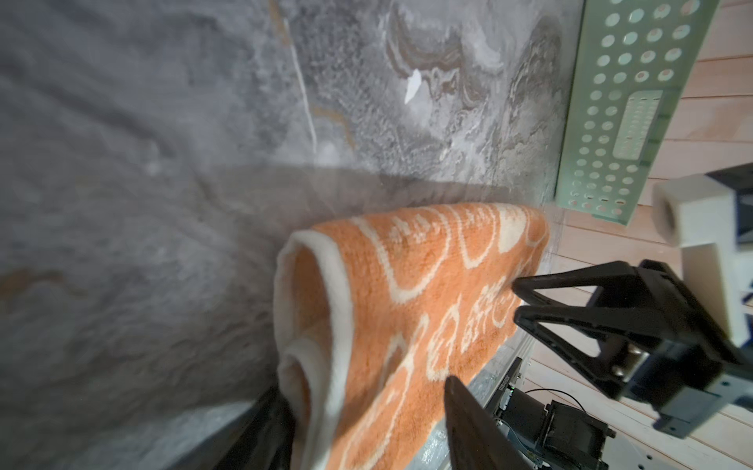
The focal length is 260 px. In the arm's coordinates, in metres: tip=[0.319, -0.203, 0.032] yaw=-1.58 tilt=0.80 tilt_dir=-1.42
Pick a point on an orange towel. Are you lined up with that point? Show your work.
Orange towel: pixel (395, 300)
Going straight down, the gripper lands at: (366, 393)
Gap right in the image ≈ 0.013 m
Gap up in the image ≈ 0.031 m
Image right, in the arm's axes = (cos(yaw), sin(yaw)) = (cos(-1.58), sin(-1.58)) = (-0.009, -1.000)
Image up, in the arm's axes = (-sin(yaw), cos(yaw)) = (1.000, -0.009)
Move = gap right × image right + gap up × image up = 0.013 × (-0.009, -1.000) + 0.031 × (1.000, -0.009) = (0.031, -0.013) m
New position = tip + move = (0.319, -0.203) + (0.031, -0.013) = (0.350, -0.216) m
Distance to move = √(0.031² + (-0.013)²) = 0.034 m
Lined up (within 0.02 m)? 0.034 ≥ 0.02, so no
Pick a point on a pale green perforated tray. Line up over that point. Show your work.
Pale green perforated tray: pixel (641, 38)
Going straight down, the gripper lands at: (366, 393)
Gap right in the image ≈ 0.298 m
Gap up in the image ≈ 0.156 m
Image right, in the arm's axes = (cos(yaw), sin(yaw)) = (cos(-1.58), sin(-1.58)) = (-0.009, -1.000)
Image up, in the arm's axes = (-sin(yaw), cos(yaw)) = (1.000, -0.009)
Move = gap right × image right + gap up × image up = 0.298 × (-0.009, -1.000) + 0.156 × (1.000, -0.009) = (0.153, -0.299) m
New position = tip + move = (0.319, -0.203) + (0.153, -0.299) = (0.472, -0.502) m
Distance to move = √(0.153² + (-0.299)²) = 0.336 m
Lined up already (within 0.02 m)? 0.336 ≥ 0.02, so no
